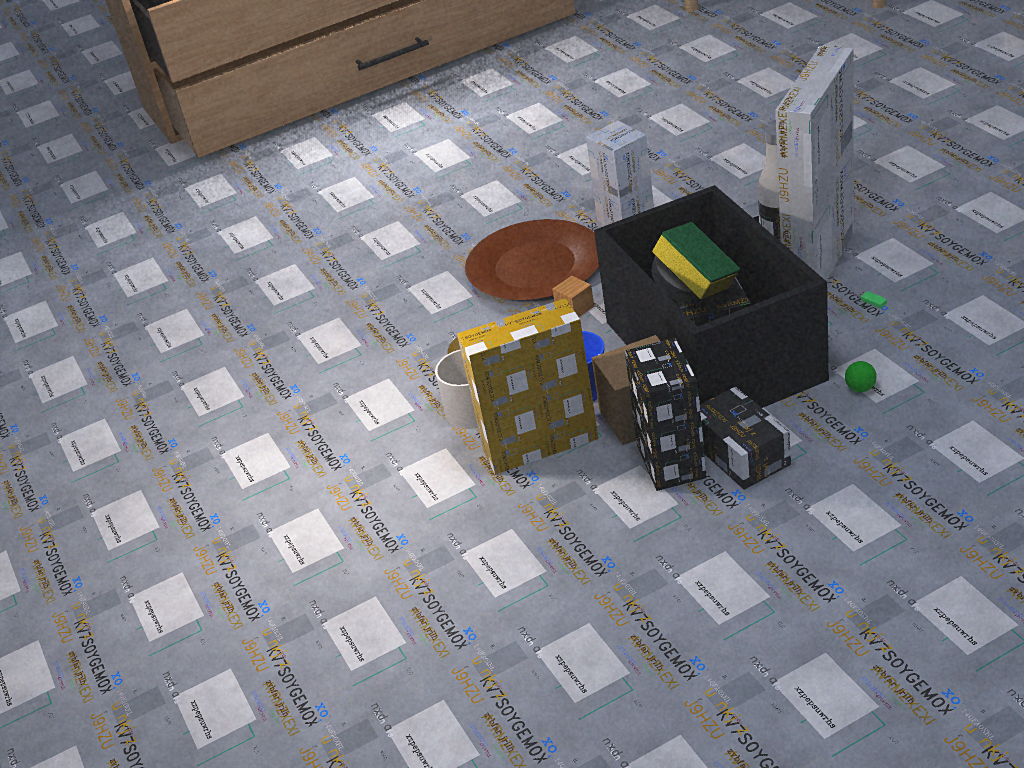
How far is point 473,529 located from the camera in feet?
6.122

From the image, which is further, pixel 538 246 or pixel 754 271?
pixel 538 246

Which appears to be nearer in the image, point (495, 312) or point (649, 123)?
point (495, 312)

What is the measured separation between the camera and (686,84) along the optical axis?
271.4 centimetres

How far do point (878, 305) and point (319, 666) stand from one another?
0.971 meters

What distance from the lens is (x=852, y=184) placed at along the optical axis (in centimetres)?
219.1

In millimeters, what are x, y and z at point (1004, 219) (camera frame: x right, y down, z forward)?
(769, -257, 2218)

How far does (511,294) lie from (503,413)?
402 millimetres

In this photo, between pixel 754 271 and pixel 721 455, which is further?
pixel 754 271

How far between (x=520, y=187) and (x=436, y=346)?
456mm

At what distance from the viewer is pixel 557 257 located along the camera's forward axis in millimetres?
2320

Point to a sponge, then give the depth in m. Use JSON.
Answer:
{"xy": [696, 260], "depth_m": 1.968}

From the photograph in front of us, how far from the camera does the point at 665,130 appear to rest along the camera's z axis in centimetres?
259.1

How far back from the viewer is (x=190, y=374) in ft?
7.321

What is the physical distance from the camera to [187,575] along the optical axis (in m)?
1.882

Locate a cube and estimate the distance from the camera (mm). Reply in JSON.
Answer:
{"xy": [575, 294], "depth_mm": 2165}

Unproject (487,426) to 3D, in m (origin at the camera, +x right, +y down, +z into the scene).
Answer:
(-0.033, 0.056, 1.888)

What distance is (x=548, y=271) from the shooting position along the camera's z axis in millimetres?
2292

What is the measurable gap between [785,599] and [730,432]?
249mm
